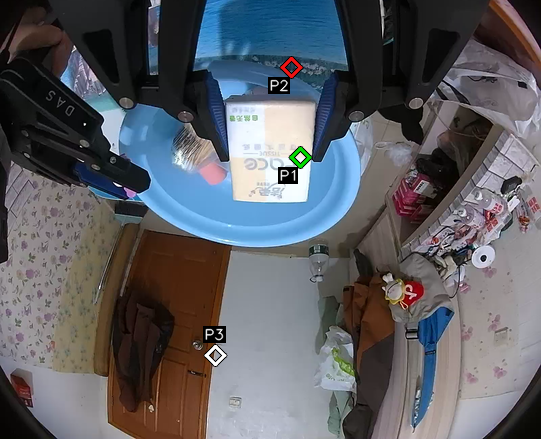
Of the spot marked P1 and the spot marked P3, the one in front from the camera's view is the spot marked P1.
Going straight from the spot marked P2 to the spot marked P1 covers 0.14 meters.
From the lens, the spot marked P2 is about 0.18 meters away.
